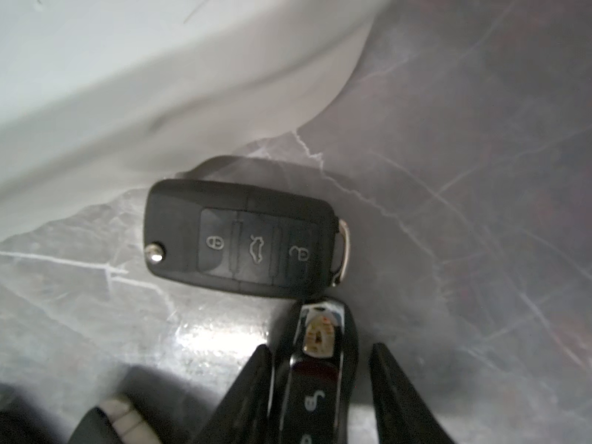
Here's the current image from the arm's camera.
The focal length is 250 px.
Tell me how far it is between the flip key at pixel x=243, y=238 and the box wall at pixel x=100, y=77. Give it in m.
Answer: About 0.075 meters.
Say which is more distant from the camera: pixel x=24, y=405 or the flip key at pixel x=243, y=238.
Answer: I think pixel x=24, y=405.
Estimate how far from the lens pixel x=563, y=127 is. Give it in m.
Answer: 0.079 meters from the camera.
